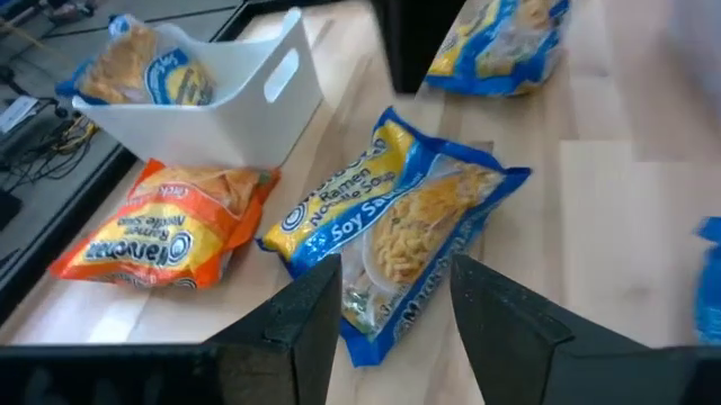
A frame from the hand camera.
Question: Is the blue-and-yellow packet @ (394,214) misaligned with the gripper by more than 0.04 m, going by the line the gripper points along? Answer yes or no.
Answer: No.

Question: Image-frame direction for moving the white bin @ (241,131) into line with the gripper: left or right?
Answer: Right.

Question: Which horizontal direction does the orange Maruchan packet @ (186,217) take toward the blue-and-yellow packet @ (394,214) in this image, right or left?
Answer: Right.

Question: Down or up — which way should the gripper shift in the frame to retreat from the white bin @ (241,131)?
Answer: Down.

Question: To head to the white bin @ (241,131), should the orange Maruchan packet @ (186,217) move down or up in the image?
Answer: Up.

